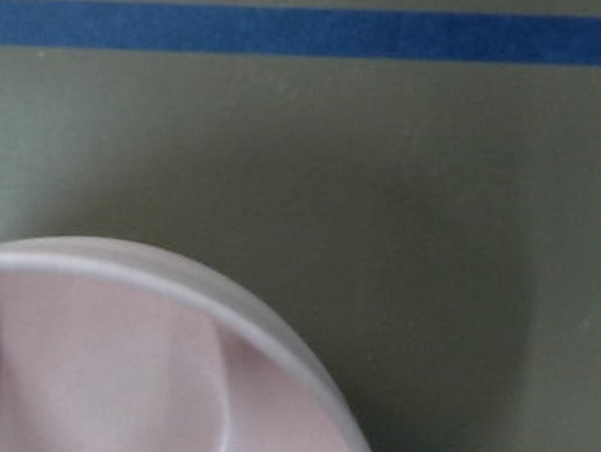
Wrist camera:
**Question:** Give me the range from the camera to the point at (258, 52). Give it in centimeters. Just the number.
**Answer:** 15.6

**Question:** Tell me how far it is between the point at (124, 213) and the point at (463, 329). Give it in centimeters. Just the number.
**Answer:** 8.2

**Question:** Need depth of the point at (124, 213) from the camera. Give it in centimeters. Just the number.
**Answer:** 16.6

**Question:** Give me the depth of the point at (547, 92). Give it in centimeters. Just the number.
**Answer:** 15.8

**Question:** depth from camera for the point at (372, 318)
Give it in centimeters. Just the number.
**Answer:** 17.3

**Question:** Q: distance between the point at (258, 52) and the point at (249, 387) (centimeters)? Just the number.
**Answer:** 7.4

